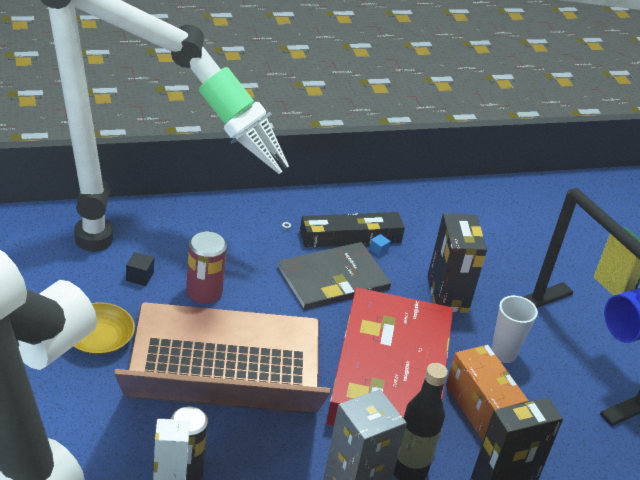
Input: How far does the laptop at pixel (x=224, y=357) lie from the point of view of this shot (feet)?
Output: 6.1
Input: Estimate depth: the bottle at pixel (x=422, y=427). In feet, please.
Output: 5.4
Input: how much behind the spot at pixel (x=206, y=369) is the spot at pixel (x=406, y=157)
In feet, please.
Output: 1.5
